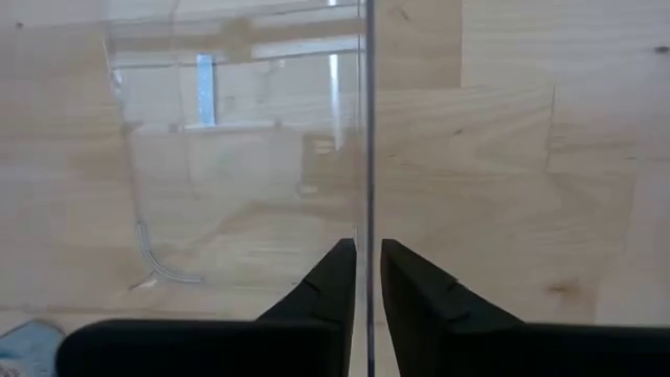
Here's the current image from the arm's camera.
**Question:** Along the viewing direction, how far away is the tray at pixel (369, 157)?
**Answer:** Seen from the camera, the tray at pixel (369, 157) lies at a depth of 19.3 cm.

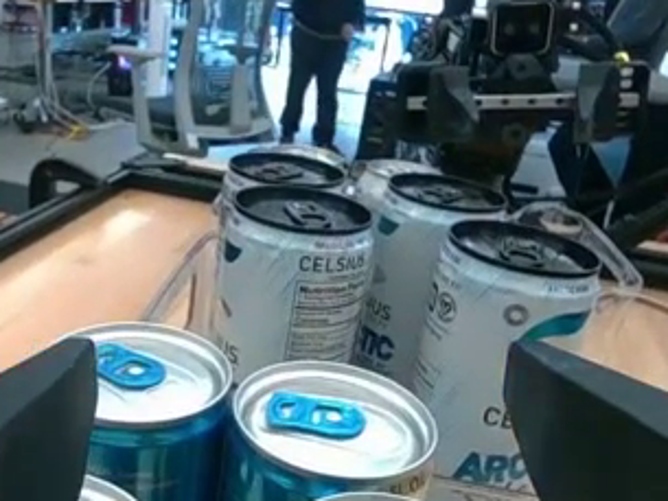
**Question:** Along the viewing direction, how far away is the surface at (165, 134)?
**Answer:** Seen from the camera, the surface at (165, 134) lies at a depth of 296.4 cm.

